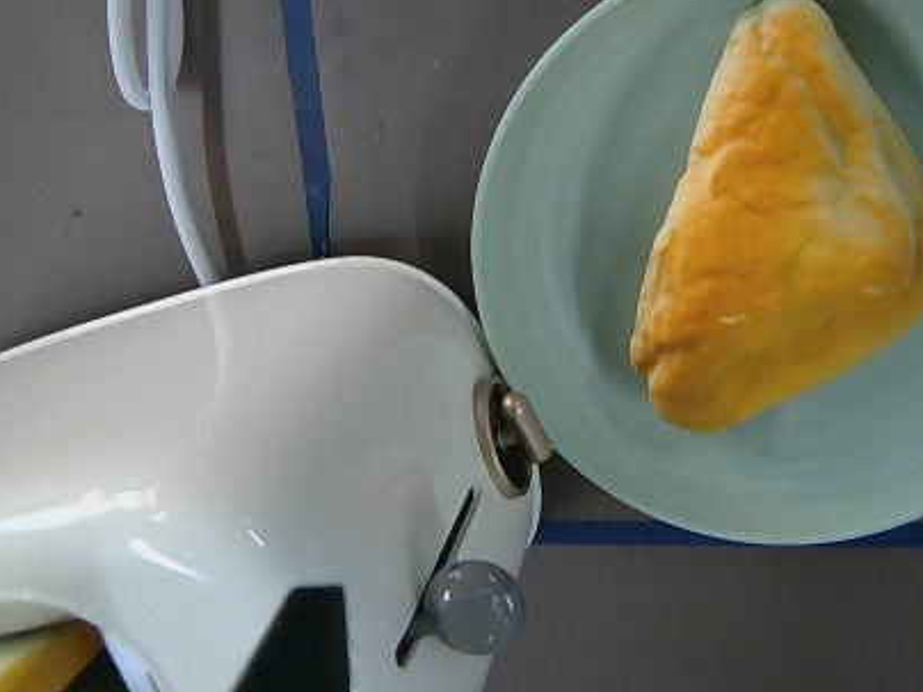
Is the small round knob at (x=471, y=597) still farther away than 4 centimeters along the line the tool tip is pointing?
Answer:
yes
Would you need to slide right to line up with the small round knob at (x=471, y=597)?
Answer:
no
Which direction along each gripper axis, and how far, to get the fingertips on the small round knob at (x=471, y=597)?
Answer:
3.9 centimeters left; 3.8 centimeters down; 8.6 centimeters forward
